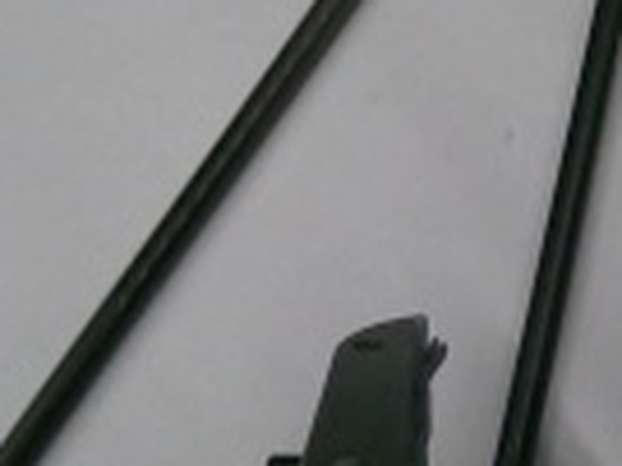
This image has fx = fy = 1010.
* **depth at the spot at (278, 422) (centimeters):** 13.5
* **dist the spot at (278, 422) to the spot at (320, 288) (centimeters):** 2.0
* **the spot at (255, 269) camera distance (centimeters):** 14.7
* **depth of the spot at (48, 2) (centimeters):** 18.0
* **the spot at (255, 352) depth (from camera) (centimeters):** 14.1
